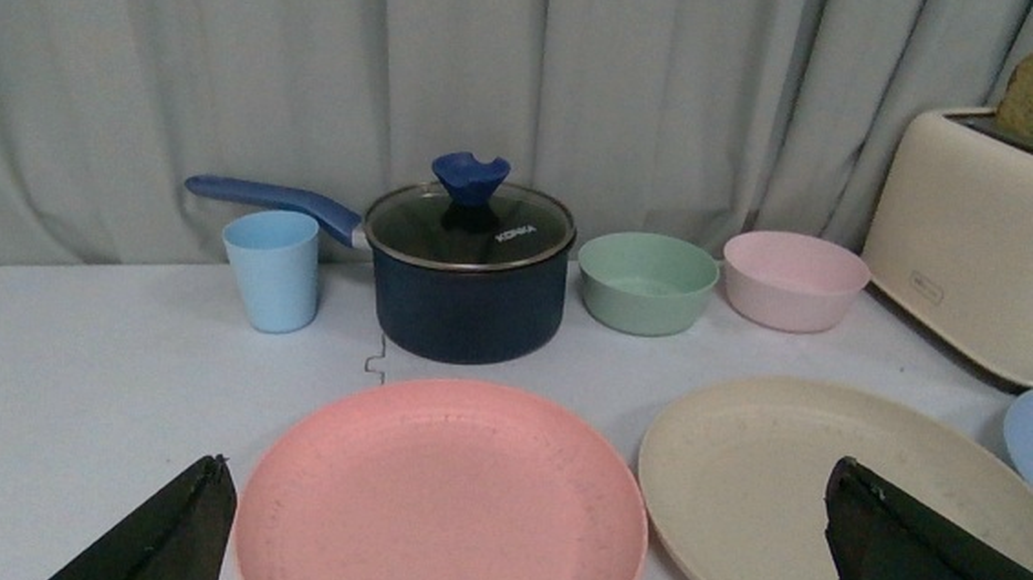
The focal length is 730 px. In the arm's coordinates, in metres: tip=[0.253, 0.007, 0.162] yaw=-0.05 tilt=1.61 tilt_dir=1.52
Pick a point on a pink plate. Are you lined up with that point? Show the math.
Pink plate: pixel (442, 535)
Spot straight below the gripper: below the image
Error right in the image ≈ -0.005 m
Error up in the image ≈ 0.233 m
Image right, in the arm's axes = (cos(yaw), sin(yaw)) = (cos(-0.05), sin(-0.05)) = (0.999, -0.050)
Image up, in the arm's axes = (-sin(yaw), cos(yaw)) = (0.050, 0.999)
Move = error right * image right + error up * image up = -0.005 * (0.999, -0.050) + 0.233 * (0.050, 0.999) = (0.007, 0.233) m
New position = tip + move = (0.253, 0.007) + (0.007, 0.233) = (0.260, 0.240) m
Length of the move = sqrt(0.007^2 + 0.233^2) = 0.233 m
Lined up (within 0.02 m)? 0.233 >= 0.02, so no
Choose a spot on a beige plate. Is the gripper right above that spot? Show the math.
Beige plate: pixel (738, 458)
Spot straight below the gripper: below the image
Error right in the image ≈ 0.185 m
Error up in the image ≈ 0.288 m
Image right, in the arm's axes = (cos(yaw), sin(yaw)) = (cos(-0.05), sin(-0.05)) = (0.999, -0.050)
Image up, in the arm's axes = (-sin(yaw), cos(yaw)) = (0.050, 0.999)
Move = error right * image right + error up * image up = 0.185 * (0.999, -0.050) + 0.288 * (0.050, 0.999) = (0.199, 0.278) m
New position = tip + move = (0.253, 0.007) + (0.199, 0.278) = (0.452, 0.285) m
Length of the move = sqrt(0.199^2 + 0.278^2) = 0.342 m
Lined up (within 0.02 m)? 0.342 >= 0.02, so no
